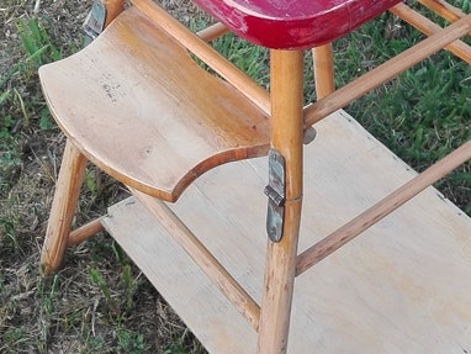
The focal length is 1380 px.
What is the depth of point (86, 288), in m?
1.56
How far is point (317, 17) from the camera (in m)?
1.14
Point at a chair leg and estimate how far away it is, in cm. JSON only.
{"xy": [273, 317], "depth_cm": 125.3}
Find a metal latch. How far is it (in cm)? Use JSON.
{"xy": [275, 196], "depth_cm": 122.3}
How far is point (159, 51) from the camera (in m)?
1.39
